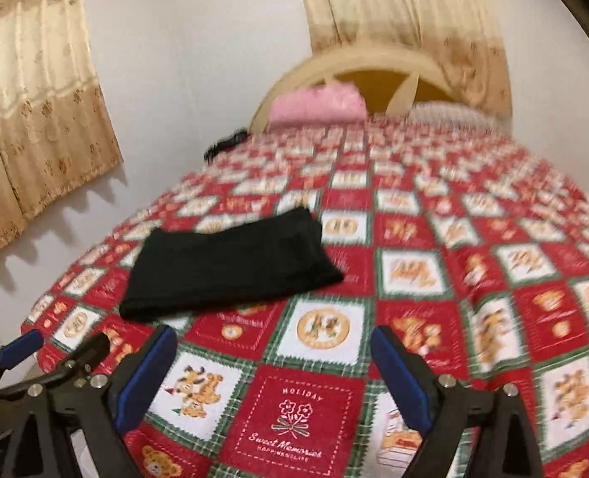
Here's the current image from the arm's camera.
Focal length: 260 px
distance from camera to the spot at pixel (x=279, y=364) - 20.4 centimetres
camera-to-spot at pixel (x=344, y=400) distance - 16.7 centimetres
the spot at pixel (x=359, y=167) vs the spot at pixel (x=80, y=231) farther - the spot at pixel (x=80, y=231)
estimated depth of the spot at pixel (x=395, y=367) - 8.4 centimetres
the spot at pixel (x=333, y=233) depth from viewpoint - 37.6 centimetres
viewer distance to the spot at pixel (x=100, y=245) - 50.9 centimetres
